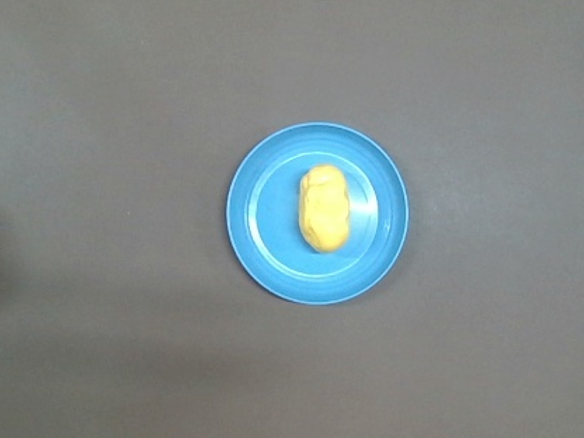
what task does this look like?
Probably a pick-and-place involving the yellow lump and the blue plate, though no motion is visible.

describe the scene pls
A round blue plate sits on a plain grey-brown surface with a lumpy, oblong yellow object on it. There's a dark patch at the left edge, and nothing else is clearly visible.

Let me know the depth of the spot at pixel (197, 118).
That's 62.0 cm.

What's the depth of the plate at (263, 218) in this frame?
60.8 cm.

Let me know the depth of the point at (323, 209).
Around 56.3 cm.

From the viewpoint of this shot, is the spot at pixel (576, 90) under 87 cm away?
yes

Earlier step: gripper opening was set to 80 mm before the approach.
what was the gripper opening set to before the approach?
The gripper opening was set to 80 mm.

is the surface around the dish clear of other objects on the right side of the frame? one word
Yes

